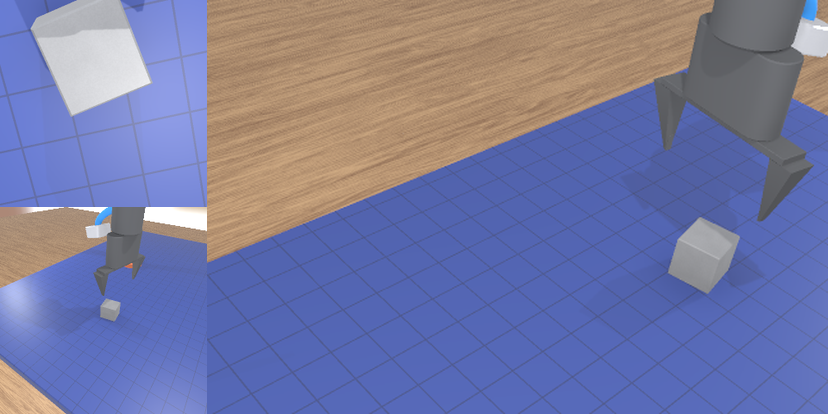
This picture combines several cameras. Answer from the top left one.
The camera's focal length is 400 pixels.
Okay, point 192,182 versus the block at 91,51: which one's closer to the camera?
The block at 91,51.

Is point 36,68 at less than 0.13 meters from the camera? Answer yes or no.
No.

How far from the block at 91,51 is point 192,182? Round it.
12 centimeters.

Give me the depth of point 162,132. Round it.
23 centimeters.

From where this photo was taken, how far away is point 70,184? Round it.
24 centimeters.

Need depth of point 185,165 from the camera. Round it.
24 centimeters.

